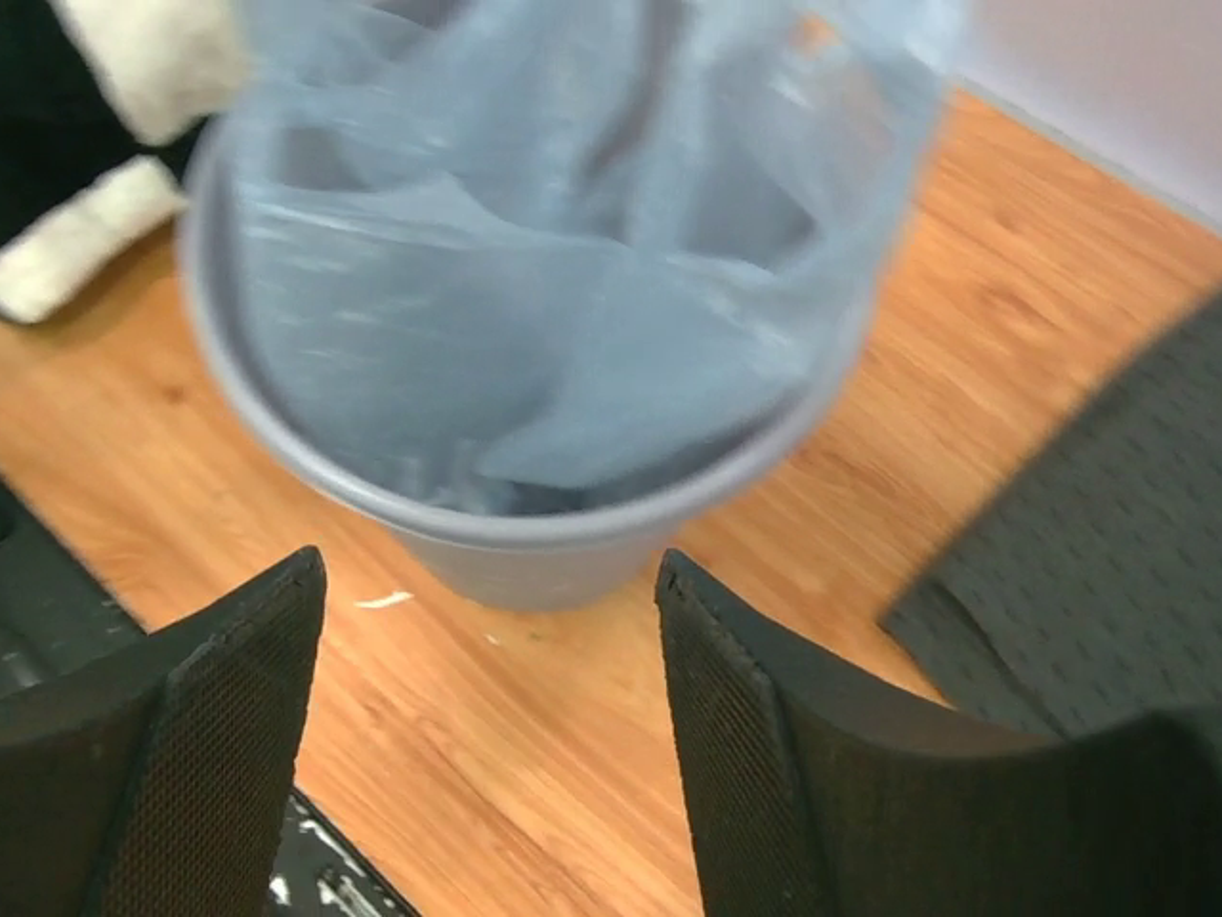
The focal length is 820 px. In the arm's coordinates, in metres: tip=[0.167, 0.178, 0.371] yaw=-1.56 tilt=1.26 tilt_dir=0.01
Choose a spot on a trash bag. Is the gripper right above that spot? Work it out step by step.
Trash bag: pixel (577, 190)
Spot straight below the gripper: (521, 724)
Offset right in the image ≈ 0.022 m
Offset up in the image ≈ 0.135 m
Image right, in the arm's axes = (cos(yaw), sin(yaw)) = (cos(-1.56), sin(-1.56)) = (0.011, -1.000)
Image up, in the arm's axes = (-sin(yaw), cos(yaw)) = (1.000, 0.011)
Move = offset right × image right + offset up × image up = 0.022 × (0.011, -1.000) + 0.135 × (1.000, 0.011) = (0.135, -0.021) m
Target = tip + move = (0.167, 0.178) + (0.135, -0.021) = (0.302, 0.157) m
Length of the move = √(0.135² + (-0.021)²) = 0.137 m
Lined up (within 0.02 m)? 0.137 ≥ 0.02, so no
